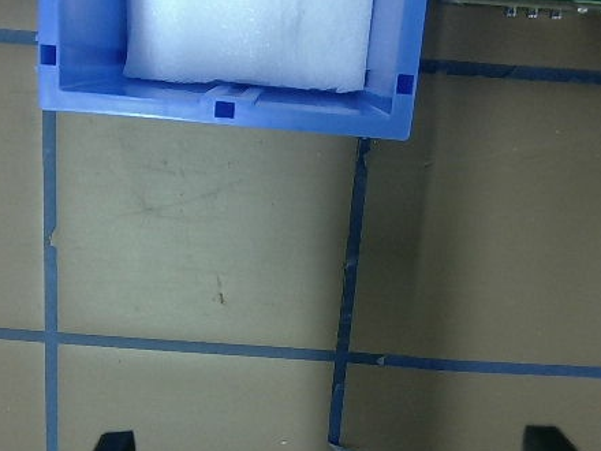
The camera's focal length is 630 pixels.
Question: Depth of the spot at <220, 130> from the viewer, in millimeters? Digits only.
Answer: 467

Question: Please verify whether the lens is less than 860 mm from the spot at <84, 319>.
Answer: yep

Question: Where along the depth axis is the spot at <279, 343>, counting from the camera, in millimeters? Digits only.
Answer: 514

Question: camera to the spot at <409, 33> longer than camera to the spot at <512, 267>?
Answer: nope

Question: the camera and the spot at <324, 105> less than 800 mm apart?
Answer: yep

Question: From this vantage point, how far off is the spot at <404, 358>, in millimeters? Digits only.
Answer: 521

Question: What is the distance between the spot at <220, 130> and the spot at <404, 358>, measured point to point, in millimeters? Digits only.
Answer: 237

